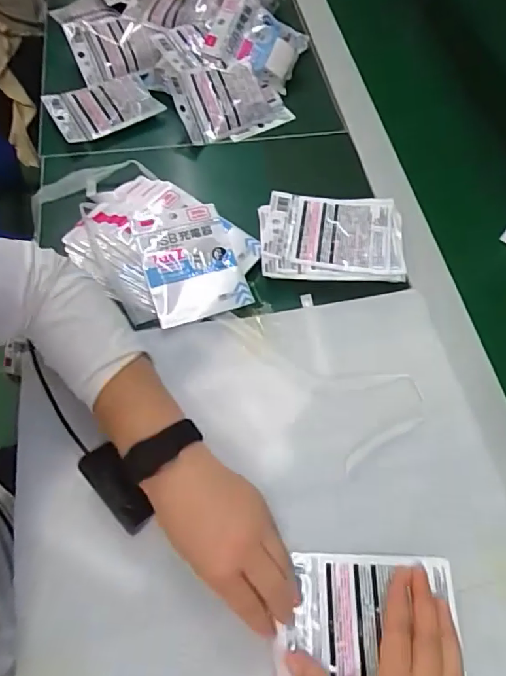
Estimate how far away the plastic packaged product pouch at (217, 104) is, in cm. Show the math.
Edges: (172, 98), (276, 98)
Physical size ~ 13.6 cm
Size in the image = 276 - 172 = 104 px
Focal length ~ 510 px
Depth = focal length * physical size / size in the image = 510 * 13.6 / 104 = 66.7 cm
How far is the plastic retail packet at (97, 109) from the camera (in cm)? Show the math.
Edges: (54, 124), (157, 100)
Physical size ~ 13.8 cm
Size in the image = sqrt((157 - 54)**2 + (124 - 100)**2) = 106 px
Depth = focal length * physical size / size in the image = 510 * 13.8 / 106 = 66.4 cm
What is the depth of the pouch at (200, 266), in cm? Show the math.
Edges: (176, 210), (208, 317)
Physical size ~ 12.0 cm
Size in the image = sqrt((208 - 176)**2 + (317 - 210)**2) = 112 px
Depth = focal length * physical size / size in the image = 510 * 12.0 / 112 = 54.6 cm
